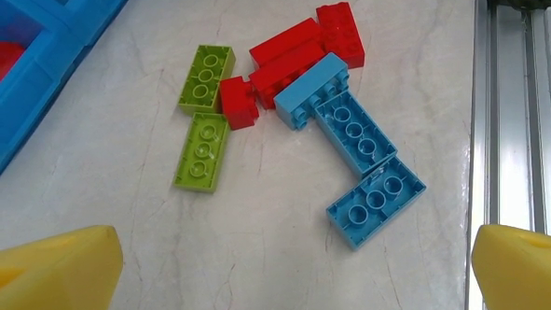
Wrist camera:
Ranked by vertical place in the image, with rank 1 nearest the top edge, which of the light blue lego at (323, 81) or the green lego at (201, 157) has the lower-numbered rank?
the light blue lego
In a NumPy image array indexed as img[row, col] with row 0 at the top, is the row index of the light blue lego at (323, 81) smaller than that of the light blue brick at (361, 143)?
yes
If you had to nudge the light blue brick at (361, 143) into the gripper's reach, which direction, left or right, in the camera frame would you nudge it?
left
Suppose the light blue brick at (361, 143) stays put and the green lego at (201, 157) is blown toward it. Would the green lego at (201, 157) drift to the right in the photo?
yes
Panning a tight window horizontally from the green lego at (201, 157) toward the light blue lego at (323, 81): is that a pan to the right or left?
right
